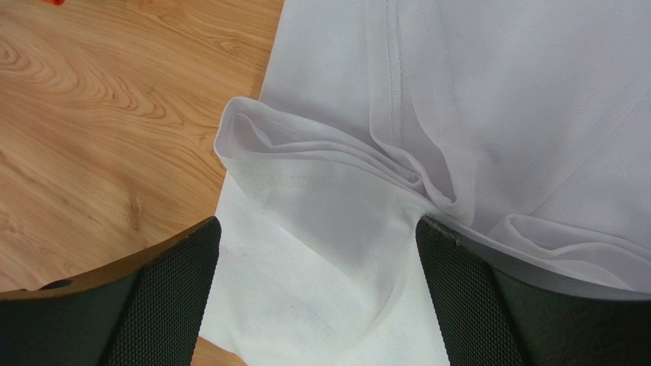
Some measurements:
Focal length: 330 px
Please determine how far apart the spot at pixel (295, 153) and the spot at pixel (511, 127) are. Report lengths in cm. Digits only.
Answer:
10.4
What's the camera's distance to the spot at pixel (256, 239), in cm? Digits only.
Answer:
20.4
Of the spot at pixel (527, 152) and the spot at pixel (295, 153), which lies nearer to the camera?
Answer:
spot at pixel (527, 152)
